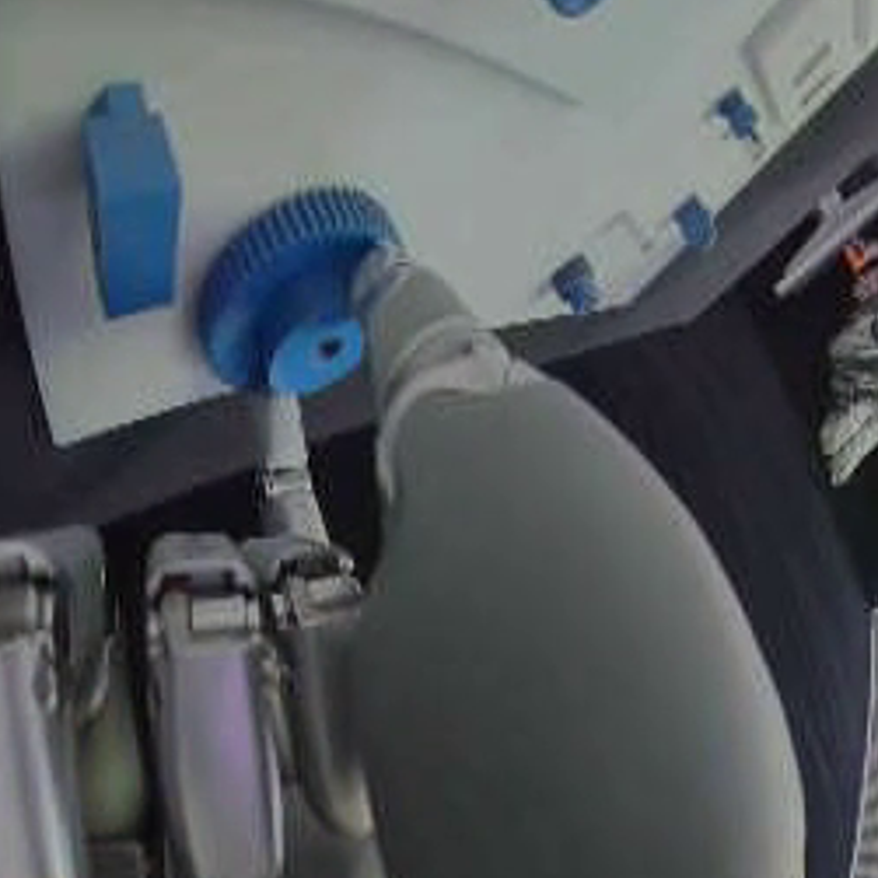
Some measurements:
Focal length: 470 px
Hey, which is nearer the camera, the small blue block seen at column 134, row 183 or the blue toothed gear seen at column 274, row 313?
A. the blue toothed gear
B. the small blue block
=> B
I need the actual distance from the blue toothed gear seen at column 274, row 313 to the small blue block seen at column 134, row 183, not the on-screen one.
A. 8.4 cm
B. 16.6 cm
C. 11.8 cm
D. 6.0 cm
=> D
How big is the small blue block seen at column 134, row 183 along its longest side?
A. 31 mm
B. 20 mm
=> A
